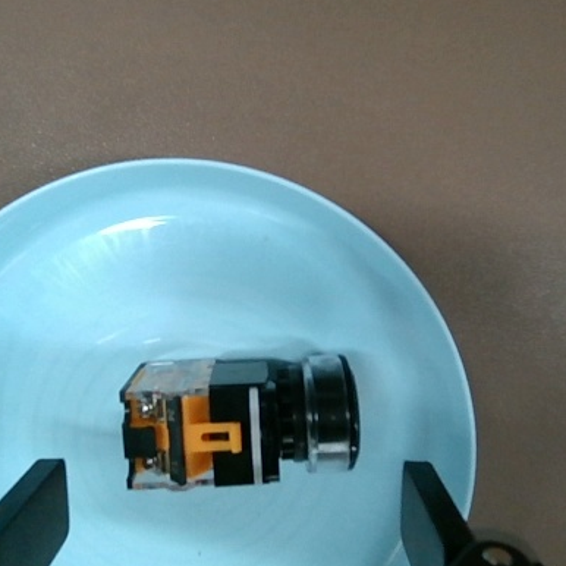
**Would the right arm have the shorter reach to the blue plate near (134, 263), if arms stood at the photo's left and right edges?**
no

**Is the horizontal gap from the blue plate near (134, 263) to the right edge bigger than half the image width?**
yes

